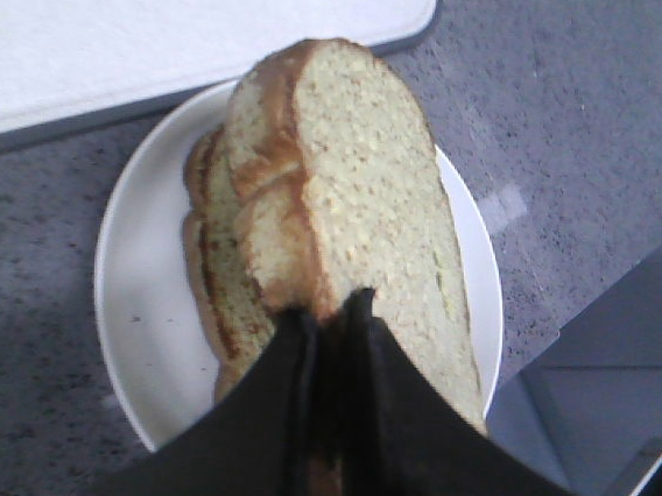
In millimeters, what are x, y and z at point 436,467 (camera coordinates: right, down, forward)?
(12, 26, 68)

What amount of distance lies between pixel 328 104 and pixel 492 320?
18.5cm

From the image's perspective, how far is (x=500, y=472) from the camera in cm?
6.8

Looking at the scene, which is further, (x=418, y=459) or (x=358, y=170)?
(x=358, y=170)

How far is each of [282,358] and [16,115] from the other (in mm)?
155

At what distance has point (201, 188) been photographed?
21.4 cm

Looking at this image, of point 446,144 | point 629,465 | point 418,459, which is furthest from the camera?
point 629,465

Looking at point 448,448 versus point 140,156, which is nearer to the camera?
point 448,448

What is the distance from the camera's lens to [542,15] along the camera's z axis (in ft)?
1.217

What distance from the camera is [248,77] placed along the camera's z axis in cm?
13.3

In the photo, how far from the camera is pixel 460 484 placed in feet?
0.211

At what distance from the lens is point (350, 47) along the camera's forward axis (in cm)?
14.1

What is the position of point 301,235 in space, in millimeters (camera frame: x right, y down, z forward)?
(-6, -2, 115)

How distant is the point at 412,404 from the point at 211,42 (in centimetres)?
20.1

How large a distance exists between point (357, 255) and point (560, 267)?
0.248 metres

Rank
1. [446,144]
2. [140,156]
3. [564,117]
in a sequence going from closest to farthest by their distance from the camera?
[140,156] → [446,144] → [564,117]

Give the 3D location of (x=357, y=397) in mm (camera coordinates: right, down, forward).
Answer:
(5, 26, 100)

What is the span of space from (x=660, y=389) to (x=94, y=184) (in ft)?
3.824

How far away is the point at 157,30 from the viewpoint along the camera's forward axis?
9.04 inches

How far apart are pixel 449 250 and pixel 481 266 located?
0.129 metres

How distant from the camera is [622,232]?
375 millimetres

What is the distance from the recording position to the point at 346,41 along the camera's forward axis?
140 mm

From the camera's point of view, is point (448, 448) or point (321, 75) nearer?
point (448, 448)
